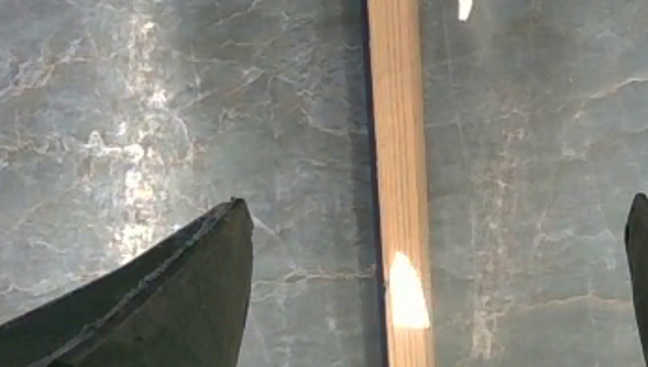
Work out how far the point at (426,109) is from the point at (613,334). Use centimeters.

12.9

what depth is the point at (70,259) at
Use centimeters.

30.4

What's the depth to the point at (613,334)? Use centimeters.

33.6

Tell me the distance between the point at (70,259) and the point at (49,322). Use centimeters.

21.6

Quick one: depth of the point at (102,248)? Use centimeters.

30.5

